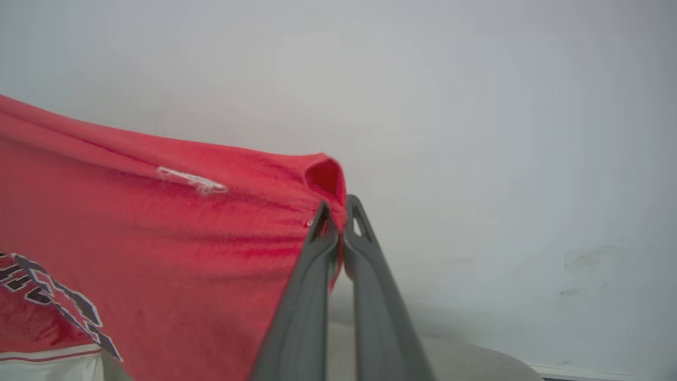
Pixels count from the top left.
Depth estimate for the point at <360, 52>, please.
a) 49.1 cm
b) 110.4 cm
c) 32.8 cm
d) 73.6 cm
c)
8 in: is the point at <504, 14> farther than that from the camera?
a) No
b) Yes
b)
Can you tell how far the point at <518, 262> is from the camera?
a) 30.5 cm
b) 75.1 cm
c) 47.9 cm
c)
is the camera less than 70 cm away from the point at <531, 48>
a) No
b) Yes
b)
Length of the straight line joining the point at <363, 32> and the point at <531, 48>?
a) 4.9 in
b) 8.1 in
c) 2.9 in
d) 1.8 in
b)
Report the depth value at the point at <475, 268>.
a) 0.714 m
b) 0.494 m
b)
